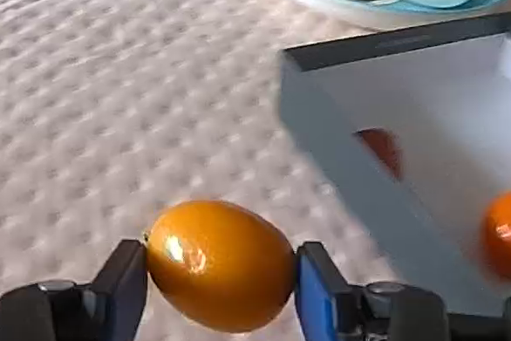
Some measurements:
> Ignore everything else; how wide is the smaller smooth orange citrus fruit near (221, 264), in metres?
Somewhere near 0.036 m.
> distance camera the smaller smooth orange citrus fruit near (221, 264)
I need it in metres.
0.142 m or so.
